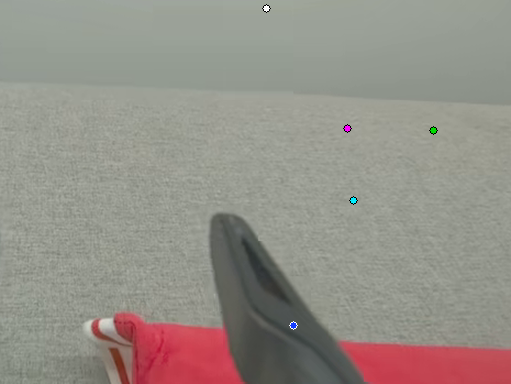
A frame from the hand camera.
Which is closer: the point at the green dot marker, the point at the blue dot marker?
The point at the blue dot marker is closer to the camera.
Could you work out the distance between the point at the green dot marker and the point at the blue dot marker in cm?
Around 43.5 centimetres, point to point.
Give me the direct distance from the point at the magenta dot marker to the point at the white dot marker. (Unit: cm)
Somewhere around 28.3 centimetres.
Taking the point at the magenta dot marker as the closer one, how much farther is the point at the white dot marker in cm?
Roughly 21.9 centimetres.
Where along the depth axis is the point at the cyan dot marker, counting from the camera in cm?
Somewhere near 36.8 centimetres.
